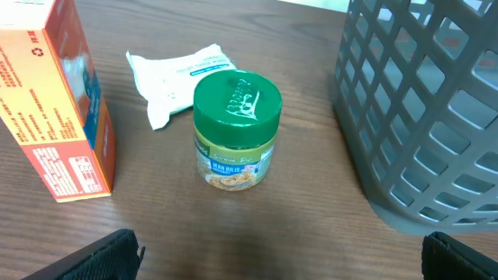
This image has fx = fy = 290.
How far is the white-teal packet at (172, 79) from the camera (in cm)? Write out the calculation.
True size ~ 10.3 cm
Edge pixels: (139, 92), (228, 59)
Size in the image = sqrt((228 - 139)**2 + (92 - 59)**2) = 95 px
Distance from the camera = focal length * true size / size in the image = 290 * 10.3 / 95 = 31.4 cm
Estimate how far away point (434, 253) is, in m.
0.087
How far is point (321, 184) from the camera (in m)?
0.278
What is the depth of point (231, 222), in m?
0.237
